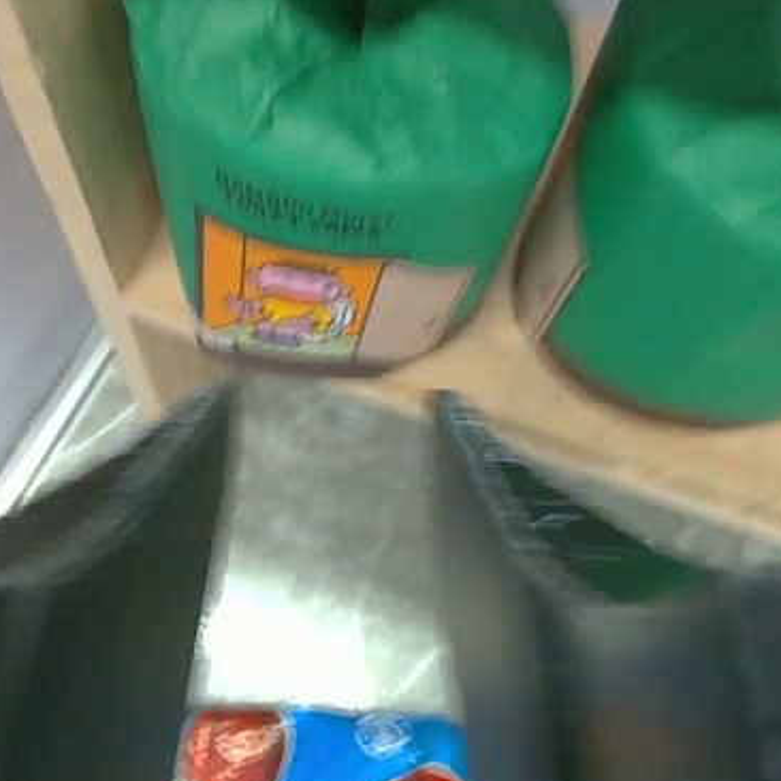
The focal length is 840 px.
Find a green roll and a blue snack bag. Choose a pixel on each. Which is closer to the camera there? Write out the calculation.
Green roll: at (353, 43), depth ≈ 19.0 cm
Blue snack bag: at (248, 758), depth ≈ 38.5 cm
Compare the depths: 19.0 < 38.5
Answer: green roll
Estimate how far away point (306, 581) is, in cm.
45.3
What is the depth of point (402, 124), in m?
0.190
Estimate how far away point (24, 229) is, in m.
0.424
